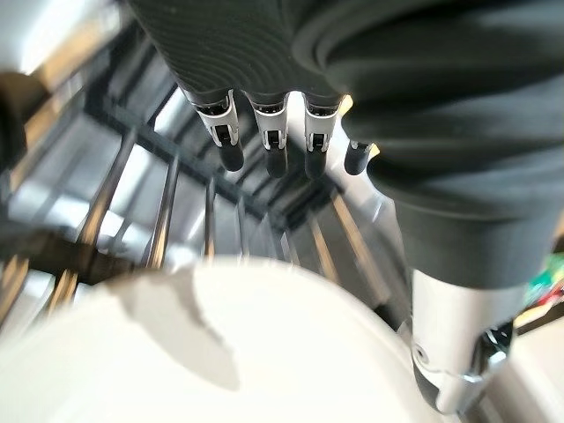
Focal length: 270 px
Distance of the spot at pixel column 226, row 65 relative to the spot at pixel column 427, row 293 (centimeters)? Round it. Number only.
8
Judge whether the spot at pixel column 446, row 400 lies more than 20 centimetres away from the camera. Return a boolean.
false
If you stretched a string from the spot at pixel column 199, row 362 straight to the spot at pixel column 55, row 364, how long would it be (centimeters)? Round it. Number only.
6
